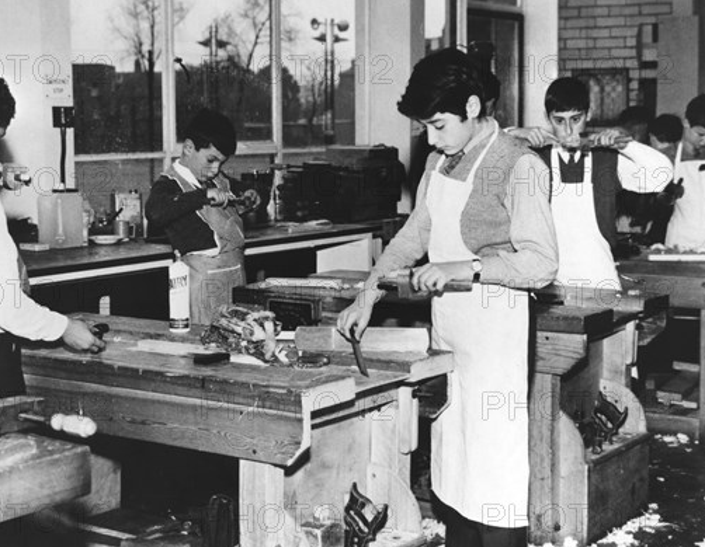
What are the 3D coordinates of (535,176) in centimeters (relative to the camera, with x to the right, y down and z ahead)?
(61, -33, 389)

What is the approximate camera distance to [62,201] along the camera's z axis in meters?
6.78

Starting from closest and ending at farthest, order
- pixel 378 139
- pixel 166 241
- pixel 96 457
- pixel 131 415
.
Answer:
1. pixel 131 415
2. pixel 96 457
3. pixel 166 241
4. pixel 378 139

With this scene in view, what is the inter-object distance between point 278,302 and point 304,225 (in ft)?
11.2

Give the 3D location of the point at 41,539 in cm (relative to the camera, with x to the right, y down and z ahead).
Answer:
(-130, 111, 484)

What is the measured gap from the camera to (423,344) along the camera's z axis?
3919 millimetres

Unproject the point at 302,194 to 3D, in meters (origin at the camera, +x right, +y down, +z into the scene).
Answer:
(-0.37, -0.59, 8.66)

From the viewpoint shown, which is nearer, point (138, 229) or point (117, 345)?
point (117, 345)

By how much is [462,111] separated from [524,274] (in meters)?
0.59

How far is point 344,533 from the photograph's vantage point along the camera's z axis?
3.77 m

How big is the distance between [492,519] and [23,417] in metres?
1.66

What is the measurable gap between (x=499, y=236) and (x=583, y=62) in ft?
27.5

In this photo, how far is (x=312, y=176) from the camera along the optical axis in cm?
862

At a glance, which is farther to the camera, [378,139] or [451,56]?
[378,139]

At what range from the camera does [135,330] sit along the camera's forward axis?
4.32 meters

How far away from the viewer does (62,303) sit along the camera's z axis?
6.08m

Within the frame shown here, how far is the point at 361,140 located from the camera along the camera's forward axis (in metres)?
9.85

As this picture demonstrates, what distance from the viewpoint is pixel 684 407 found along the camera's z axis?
7026 mm

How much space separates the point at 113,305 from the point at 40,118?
4.36 ft

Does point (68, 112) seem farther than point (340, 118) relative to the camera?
No

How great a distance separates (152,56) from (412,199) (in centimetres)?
278

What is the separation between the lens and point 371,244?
8618mm

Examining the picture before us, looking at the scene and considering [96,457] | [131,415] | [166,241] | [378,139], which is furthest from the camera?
[378,139]
